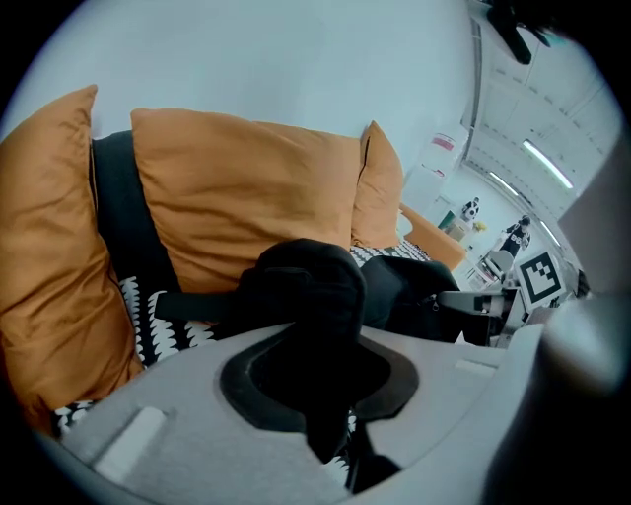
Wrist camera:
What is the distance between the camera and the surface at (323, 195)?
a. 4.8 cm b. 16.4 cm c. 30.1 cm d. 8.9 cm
c. 30.1 cm
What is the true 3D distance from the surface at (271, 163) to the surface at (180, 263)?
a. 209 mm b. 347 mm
a. 209 mm
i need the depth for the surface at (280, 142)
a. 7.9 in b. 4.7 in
a. 7.9 in
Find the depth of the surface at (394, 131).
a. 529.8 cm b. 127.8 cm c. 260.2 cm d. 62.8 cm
d. 62.8 cm
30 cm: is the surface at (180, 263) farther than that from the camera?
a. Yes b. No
b. No
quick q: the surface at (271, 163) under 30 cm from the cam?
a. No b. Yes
b. Yes
